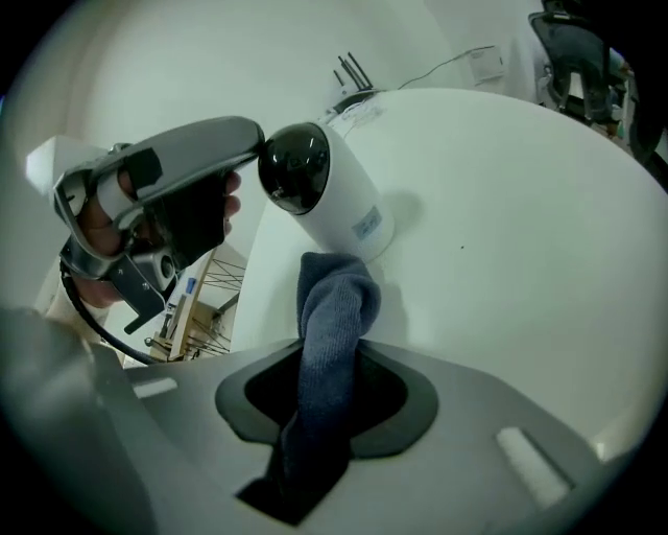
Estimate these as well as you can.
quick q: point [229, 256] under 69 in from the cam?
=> yes
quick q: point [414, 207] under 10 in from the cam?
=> yes
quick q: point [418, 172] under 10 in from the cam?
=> yes
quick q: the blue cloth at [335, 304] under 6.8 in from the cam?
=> yes
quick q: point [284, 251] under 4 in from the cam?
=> no
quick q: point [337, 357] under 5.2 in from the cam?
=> yes
